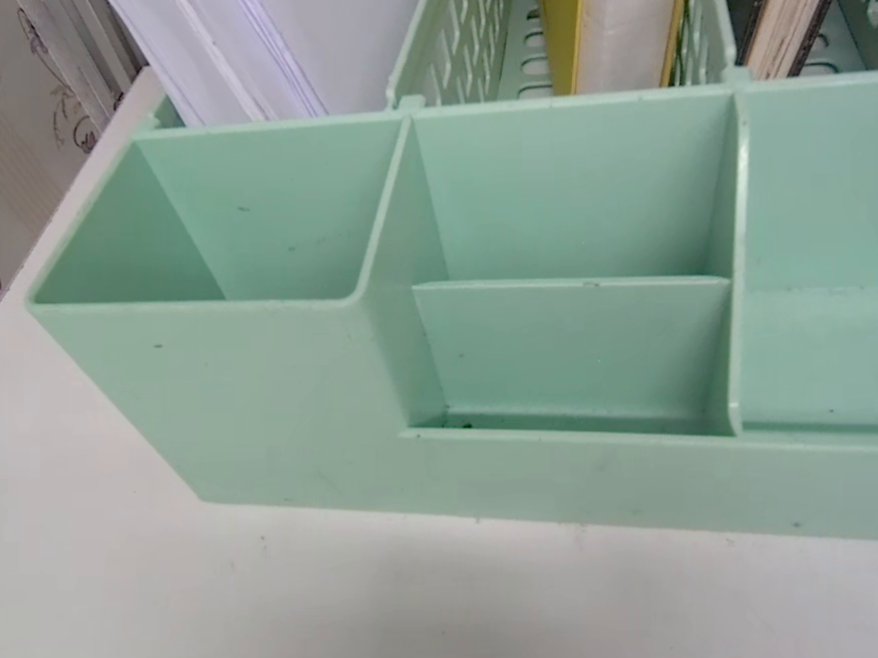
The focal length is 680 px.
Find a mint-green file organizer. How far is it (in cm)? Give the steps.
Pixel: (641, 479)
Edges: (724, 89), (724, 530)
Size in pixels = 530 - 89 = 441 px
Real size ≈ 10.3 cm
Distance = focal length * real size / size in pixels = 680 * 10.3 / 441 = 15.9 cm
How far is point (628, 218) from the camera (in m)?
0.18
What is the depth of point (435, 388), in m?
0.20
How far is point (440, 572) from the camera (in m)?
0.19
